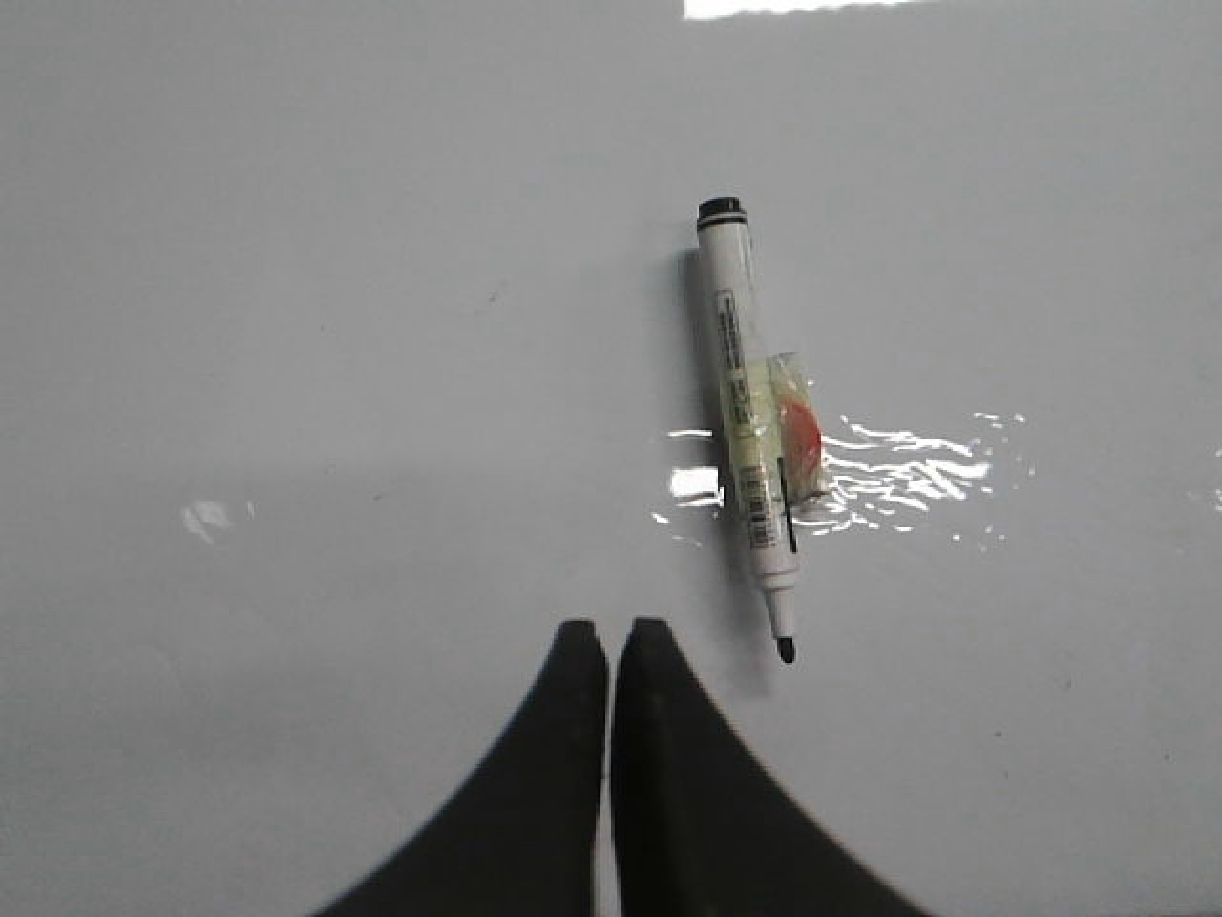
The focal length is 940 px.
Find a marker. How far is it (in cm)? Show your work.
Position in the image: (749, 402)
Opposite edges: (715, 200), (790, 662)
Span in the image = √((790 − 715)² + (662 − 200)²) = 468 px
True span ≈ 13.6 cm
Distance from the camera = focal length × true span ÷ span in the image = 940 × 13.6 ÷ 468 = 27.3 cm
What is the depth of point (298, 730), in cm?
28.6
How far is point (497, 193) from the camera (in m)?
0.301
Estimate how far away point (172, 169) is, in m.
0.301
